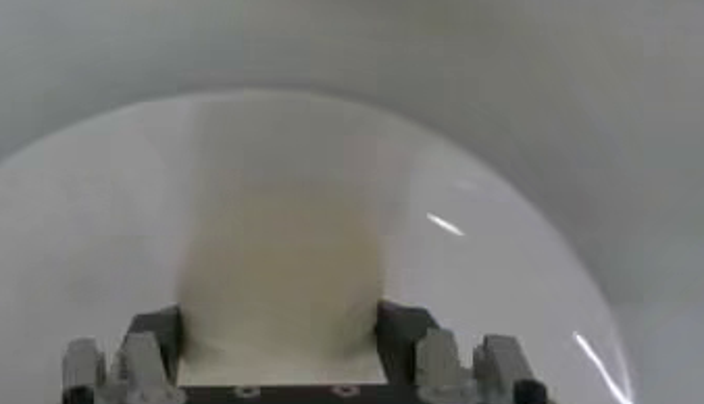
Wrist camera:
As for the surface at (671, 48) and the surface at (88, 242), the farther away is the surface at (671, 48).
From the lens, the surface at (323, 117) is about 23.5 cm away.
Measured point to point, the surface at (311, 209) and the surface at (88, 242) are 7.7 cm apart.
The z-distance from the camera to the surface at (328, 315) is 25.1 cm.
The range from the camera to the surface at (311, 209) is 24.3 cm.
